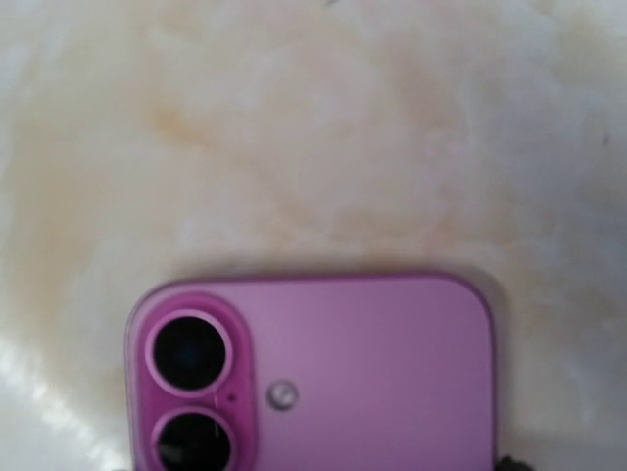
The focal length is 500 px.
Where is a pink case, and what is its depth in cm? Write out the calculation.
Pixel: (386, 358)
Opposite edges: (127, 372), (493, 372)
Apparent size = 493 - 127 = 366 px
True size ≈ 6.7 cm
Distance from the camera = focal length × true size / apparent size = 500 × 6.7 / 366 = 9.2 cm
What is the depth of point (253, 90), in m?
0.107
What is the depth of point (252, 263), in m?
0.103
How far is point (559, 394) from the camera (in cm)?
10.3
